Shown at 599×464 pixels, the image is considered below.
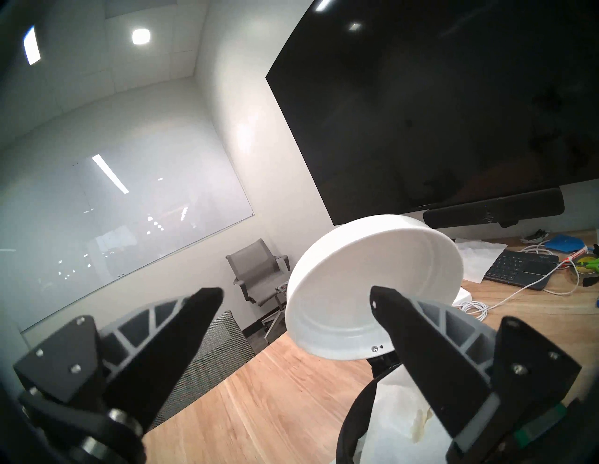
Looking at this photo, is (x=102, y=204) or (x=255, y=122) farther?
(x=102, y=204)

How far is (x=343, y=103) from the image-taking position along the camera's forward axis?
90.1cm

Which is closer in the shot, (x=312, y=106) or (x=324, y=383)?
(x=324, y=383)

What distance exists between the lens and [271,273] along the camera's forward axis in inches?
95.41

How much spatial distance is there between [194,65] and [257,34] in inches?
54.32

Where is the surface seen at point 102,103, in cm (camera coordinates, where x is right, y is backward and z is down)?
(-203.3, -192.7, -131.6)

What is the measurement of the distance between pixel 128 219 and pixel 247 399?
2.136m

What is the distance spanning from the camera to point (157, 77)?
2.121 m

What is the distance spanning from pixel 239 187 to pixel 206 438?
2.344 m

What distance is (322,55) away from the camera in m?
0.861

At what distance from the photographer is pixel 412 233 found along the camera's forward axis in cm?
17.2

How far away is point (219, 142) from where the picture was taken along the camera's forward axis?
8.179ft

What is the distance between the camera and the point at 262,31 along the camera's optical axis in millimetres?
1247

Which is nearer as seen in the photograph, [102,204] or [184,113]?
[102,204]

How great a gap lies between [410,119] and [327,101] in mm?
390

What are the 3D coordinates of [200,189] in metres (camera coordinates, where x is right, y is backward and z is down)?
(-1.032, -2.351, -0.438)

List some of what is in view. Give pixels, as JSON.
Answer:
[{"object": "tissue", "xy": [399, 418]}]

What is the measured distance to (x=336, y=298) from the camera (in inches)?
9.15
